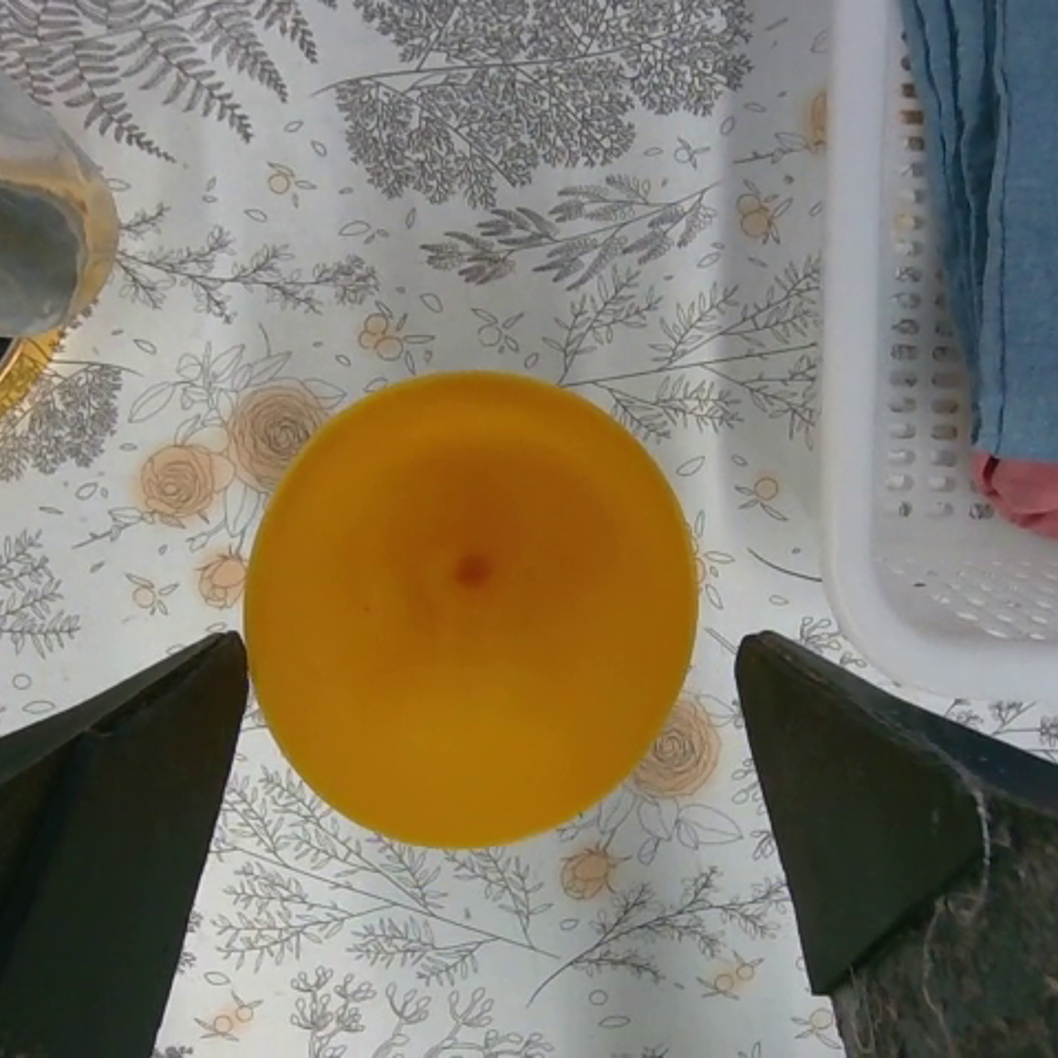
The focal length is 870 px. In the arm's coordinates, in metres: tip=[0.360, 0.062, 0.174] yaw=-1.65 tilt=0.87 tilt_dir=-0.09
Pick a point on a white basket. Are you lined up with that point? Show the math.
White basket: at (966, 607)
Going straight down, the gripper lands at: (493, 646)
Gap right in the image: about 0.138 m
Gap up in the image: about -0.001 m
Image right, in the arm's axes = (cos(yaw), sin(yaw)) = (cos(-1.65), sin(-1.65)) = (-0.079, -0.997)
Image up, in the arm's axes = (-sin(yaw), cos(yaw)) = (0.997, -0.079)
Move = gap right * image right + gap up * image up = 0.138 * (-0.079, -0.997) + (-0.001) * (0.997, -0.079) = (-0.012, -0.138) m
New position = tip + move = (0.360, 0.062) + (-0.012, -0.138) = (0.348, -0.076) m
Length of the move = sqrt((-0.012)^2 + (-0.138)^2) = 0.139 m
Lined up (within 0.02 m)? 0.139 >= 0.02, so no
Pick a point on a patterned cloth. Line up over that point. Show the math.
Patterned cloth: at (373, 192)
Going straight down, the gripper lands at: (493, 646)
Gap right in the image: about -0.044 m
Gap up in the image: about 0.144 m
Image right, in the arm's axes = (cos(yaw), sin(yaw)) = (cos(-1.65), sin(-1.65)) = (-0.079, -0.997)
Image up, in the arm's axes = (-sin(yaw), cos(yaw)) = (0.997, -0.079)
Move = gap right * image right + gap up * image up = -0.044 * (-0.079, -0.997) + 0.144 * (0.997, -0.079) = (0.147, 0.032) m
New position = tip + move = (0.360, 0.062) + (0.147, 0.032) = (0.507, 0.094) m
Length of the move = sqrt(0.147^2 + 0.032^2) = 0.150 m
Already lined up (within 0.02 m)? 0.150 >= 0.02, so no
